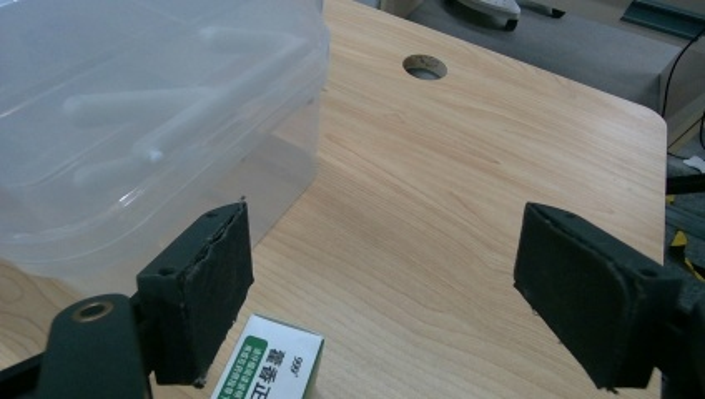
The estimated depth of point (215, 37) from the camera is 5.8 inches.
In camera coordinates, point (586, 205) has a depth of 11.6 inches.
Along the camera's viewing axis, point (474, 369) is 8.2 inches out.
A string stretched from point (586, 205) to point (280, 339) would measure 11.1 inches.
The range from the camera to point (341, 336) is 8.4 inches.
